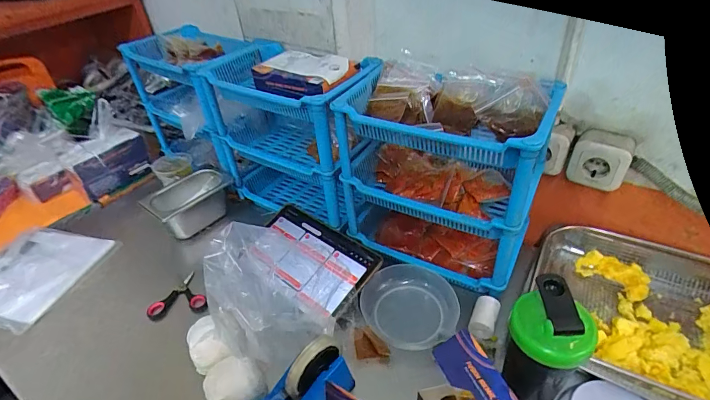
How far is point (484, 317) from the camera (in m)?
0.612
